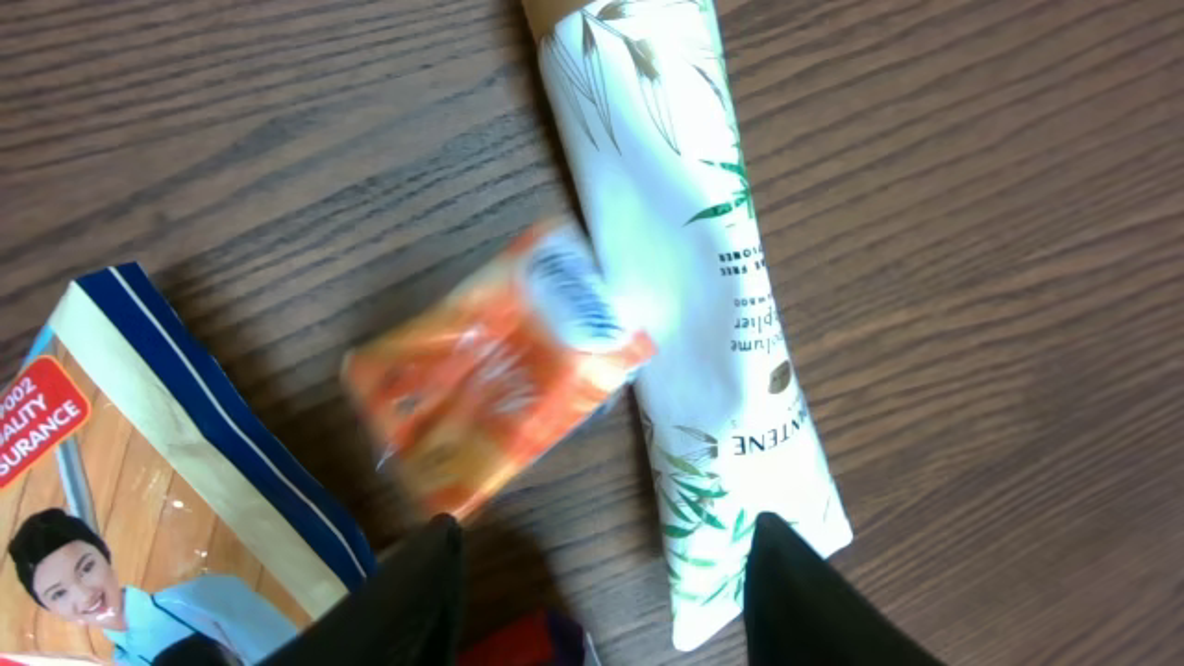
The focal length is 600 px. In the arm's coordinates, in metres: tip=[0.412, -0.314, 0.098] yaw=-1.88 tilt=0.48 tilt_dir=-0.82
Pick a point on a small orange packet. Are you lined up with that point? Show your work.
Small orange packet: pixel (483, 380)
Going straight down, the gripper lands at: (530, 451)
Offset right in the image ≈ -0.012 m
Offset up in the image ≈ 0.018 m
Image right, in the arm's axes = (cos(yaw), sin(yaw)) = (cos(-1.88), sin(-1.88)) = (-0.304, -0.953)
Image up, in the arm's axes = (-sin(yaw), cos(yaw)) = (0.953, -0.304)
Move = offset right * image right + offset up * image up = -0.012 * (-0.304, -0.953) + 0.018 * (0.953, -0.304) = (0.021, 0.006) m
Target = tip + move = (0.412, -0.314) + (0.021, 0.006) = (0.433, -0.308) m
Distance to move = sqrt(0.021^2 + 0.006^2) = 0.022 m
Lined up (within 0.02 m)? 0.022 >= 0.02, so no
